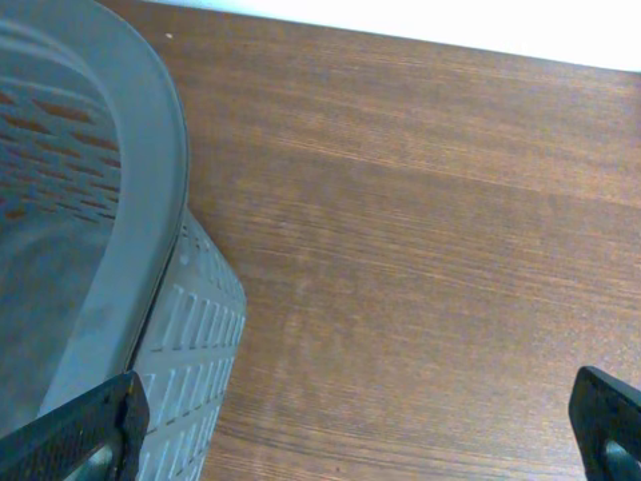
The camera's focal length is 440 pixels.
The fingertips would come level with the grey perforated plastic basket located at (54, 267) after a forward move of 259mm.
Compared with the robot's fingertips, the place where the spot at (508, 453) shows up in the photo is lower.
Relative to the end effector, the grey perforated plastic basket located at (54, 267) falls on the left.
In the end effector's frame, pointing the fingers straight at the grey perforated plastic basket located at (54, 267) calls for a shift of 273mm left and 116mm down.
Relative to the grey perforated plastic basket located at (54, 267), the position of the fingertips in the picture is lower.
